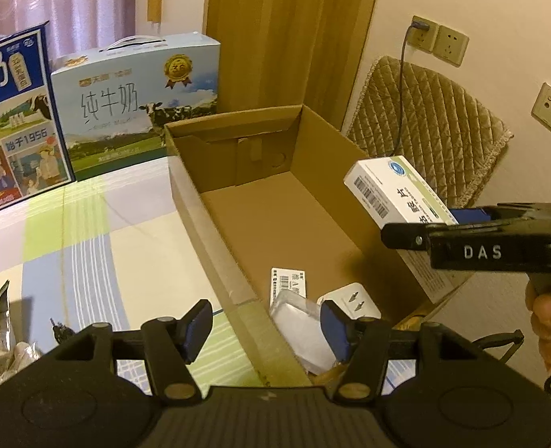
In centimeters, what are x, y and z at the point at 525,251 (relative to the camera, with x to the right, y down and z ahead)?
(11.7, 1.2, 10.3)

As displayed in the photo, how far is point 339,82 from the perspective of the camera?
820 millimetres

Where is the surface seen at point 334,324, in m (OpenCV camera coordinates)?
(0.024, 0.040, 0.114)

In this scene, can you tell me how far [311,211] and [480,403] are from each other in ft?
1.366

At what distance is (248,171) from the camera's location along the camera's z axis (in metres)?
0.467

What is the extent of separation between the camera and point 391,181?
0.725ft

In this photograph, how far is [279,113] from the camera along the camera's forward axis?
0.415 metres

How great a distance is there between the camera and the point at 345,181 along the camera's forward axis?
0.776 feet

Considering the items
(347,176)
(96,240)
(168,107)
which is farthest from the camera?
(168,107)

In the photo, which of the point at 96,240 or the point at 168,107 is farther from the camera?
the point at 168,107

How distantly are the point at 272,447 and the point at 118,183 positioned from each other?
1.614 ft

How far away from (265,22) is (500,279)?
2.860ft

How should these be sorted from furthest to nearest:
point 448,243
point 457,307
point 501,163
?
1. point 457,307
2. point 501,163
3. point 448,243

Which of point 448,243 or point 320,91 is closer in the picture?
point 448,243

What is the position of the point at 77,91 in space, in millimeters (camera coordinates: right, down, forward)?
(-289, -199, 337)

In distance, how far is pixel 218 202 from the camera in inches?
17.45

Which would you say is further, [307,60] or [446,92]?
[307,60]

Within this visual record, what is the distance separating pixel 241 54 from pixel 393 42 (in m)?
0.440

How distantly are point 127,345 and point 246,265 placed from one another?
288 mm

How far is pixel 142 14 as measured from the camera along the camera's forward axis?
84.2 cm

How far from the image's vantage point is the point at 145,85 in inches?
15.63

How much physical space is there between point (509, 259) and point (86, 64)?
0.500 metres

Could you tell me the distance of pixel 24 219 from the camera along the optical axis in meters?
0.357
